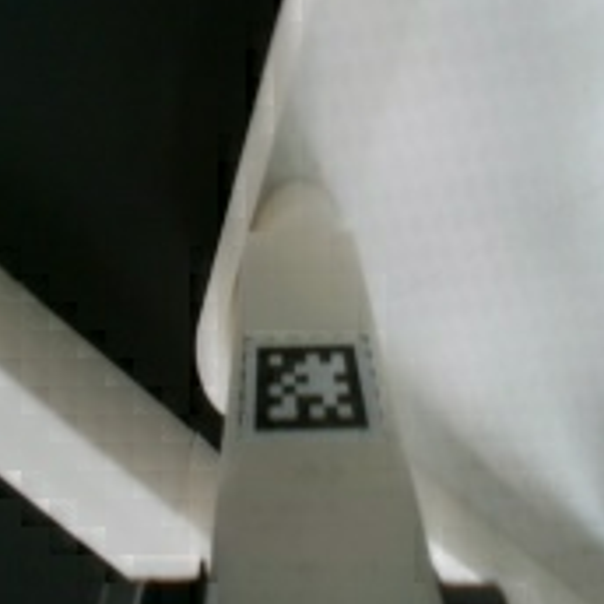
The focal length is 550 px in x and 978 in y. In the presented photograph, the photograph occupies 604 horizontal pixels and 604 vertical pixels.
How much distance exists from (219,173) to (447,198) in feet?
0.237

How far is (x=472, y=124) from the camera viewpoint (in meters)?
0.172

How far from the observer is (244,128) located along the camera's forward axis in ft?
0.571

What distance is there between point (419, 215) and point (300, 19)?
0.055m

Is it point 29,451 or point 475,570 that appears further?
point 475,570

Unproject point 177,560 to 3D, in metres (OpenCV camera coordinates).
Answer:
(-0.040, 0.046, 0.175)

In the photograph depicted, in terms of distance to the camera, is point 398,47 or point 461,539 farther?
point 461,539

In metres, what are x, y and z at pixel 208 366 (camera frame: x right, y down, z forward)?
(-0.026, 0.010, 0.156)

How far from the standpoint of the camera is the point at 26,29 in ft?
0.549

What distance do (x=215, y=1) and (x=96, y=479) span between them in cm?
9.0

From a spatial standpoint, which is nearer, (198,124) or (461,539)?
(198,124)

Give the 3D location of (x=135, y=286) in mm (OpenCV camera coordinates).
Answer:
(-56, -3, 184)

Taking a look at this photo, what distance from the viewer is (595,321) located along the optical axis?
0.612ft

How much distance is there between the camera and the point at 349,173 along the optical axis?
17.5 centimetres

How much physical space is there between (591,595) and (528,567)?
0.027 metres

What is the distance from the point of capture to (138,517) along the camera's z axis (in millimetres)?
173

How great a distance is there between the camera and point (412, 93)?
17.0 cm

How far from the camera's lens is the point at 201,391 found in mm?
192

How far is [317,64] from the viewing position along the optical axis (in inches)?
6.60

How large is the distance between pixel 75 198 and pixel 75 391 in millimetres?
35

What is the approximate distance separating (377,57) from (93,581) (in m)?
0.150
